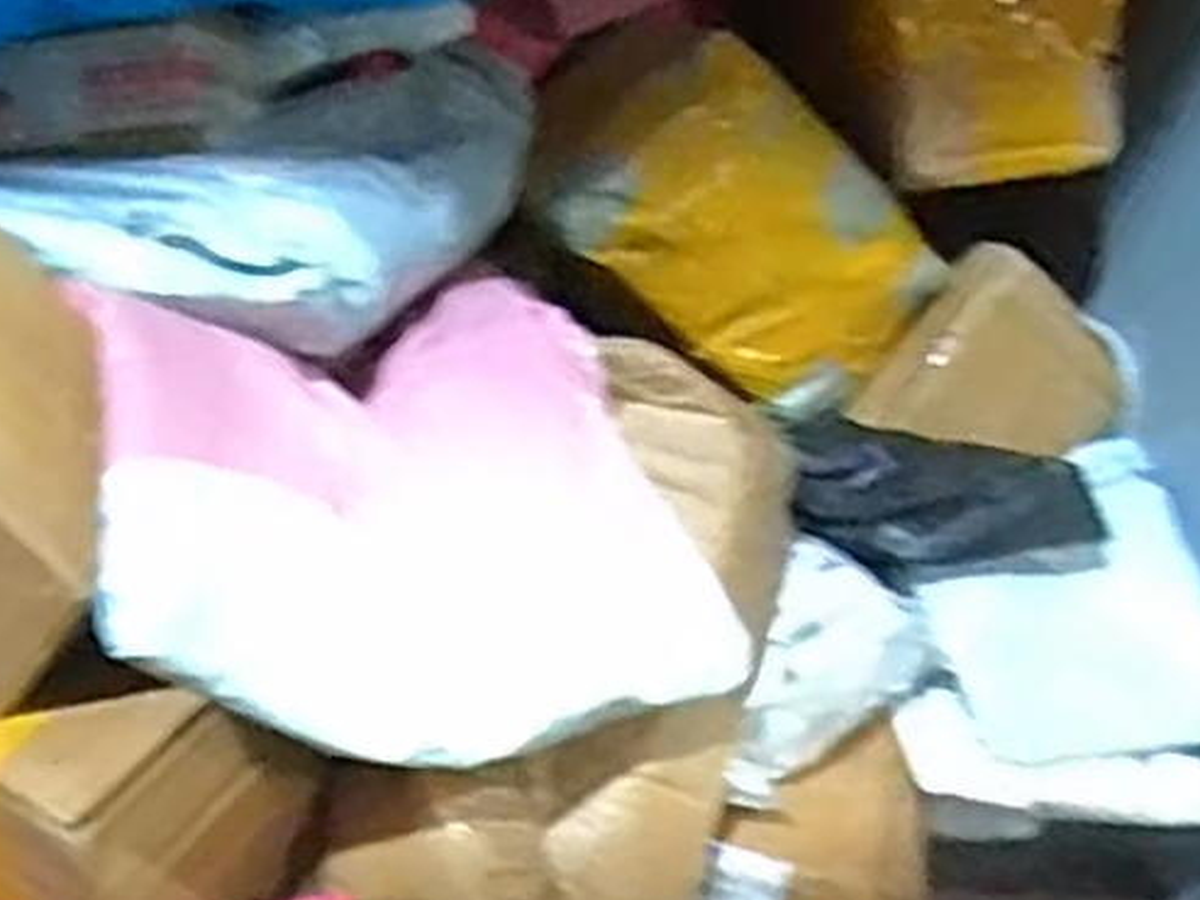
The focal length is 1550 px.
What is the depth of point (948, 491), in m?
0.761
